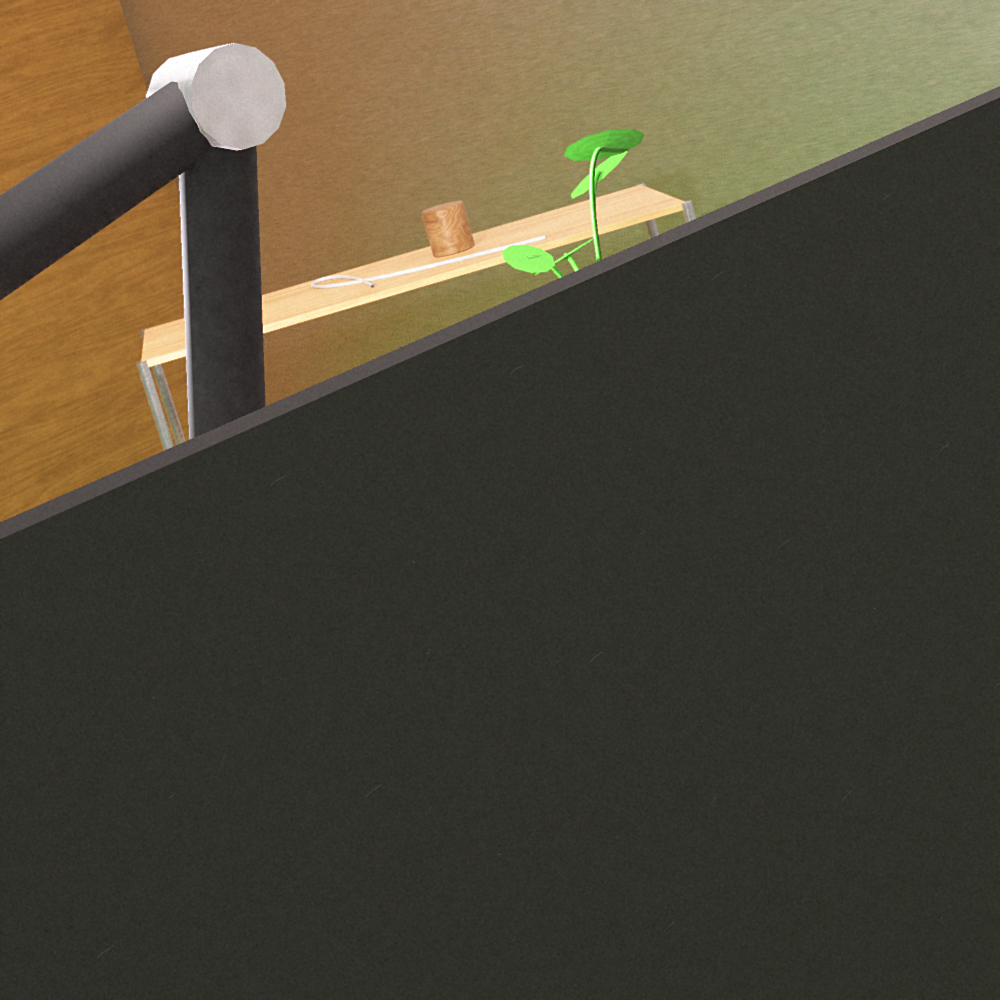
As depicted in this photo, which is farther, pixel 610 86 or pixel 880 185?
pixel 610 86

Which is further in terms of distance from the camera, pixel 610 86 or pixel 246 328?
pixel 610 86

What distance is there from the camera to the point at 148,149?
1298 mm

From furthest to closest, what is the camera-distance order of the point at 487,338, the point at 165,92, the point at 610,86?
the point at 610,86 > the point at 165,92 > the point at 487,338

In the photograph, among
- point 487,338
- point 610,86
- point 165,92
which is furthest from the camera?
point 610,86

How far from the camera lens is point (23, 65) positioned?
5.348 metres

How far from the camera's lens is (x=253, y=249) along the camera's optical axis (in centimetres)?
135.3

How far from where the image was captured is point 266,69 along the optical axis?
1.334 m

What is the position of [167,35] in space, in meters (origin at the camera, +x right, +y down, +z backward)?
(-0.833, -1.164, -5.544)

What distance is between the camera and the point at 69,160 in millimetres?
1279

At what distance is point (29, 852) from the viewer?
0.615m

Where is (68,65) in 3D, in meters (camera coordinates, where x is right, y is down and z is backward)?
(-1.064, -1.071, -5.457)

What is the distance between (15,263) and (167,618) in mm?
647

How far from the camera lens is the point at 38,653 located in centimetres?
61.6

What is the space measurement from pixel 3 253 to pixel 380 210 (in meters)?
4.144

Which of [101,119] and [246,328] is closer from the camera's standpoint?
[246,328]

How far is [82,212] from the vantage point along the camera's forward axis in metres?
1.270

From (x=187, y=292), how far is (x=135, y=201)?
0.075 meters

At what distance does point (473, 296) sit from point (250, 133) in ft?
12.952

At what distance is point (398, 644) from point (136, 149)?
66.7cm

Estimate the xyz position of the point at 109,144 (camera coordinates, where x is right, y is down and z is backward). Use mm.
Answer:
(-227, -207, -1289)

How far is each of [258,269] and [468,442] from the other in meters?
0.666

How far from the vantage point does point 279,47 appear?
5.343 meters
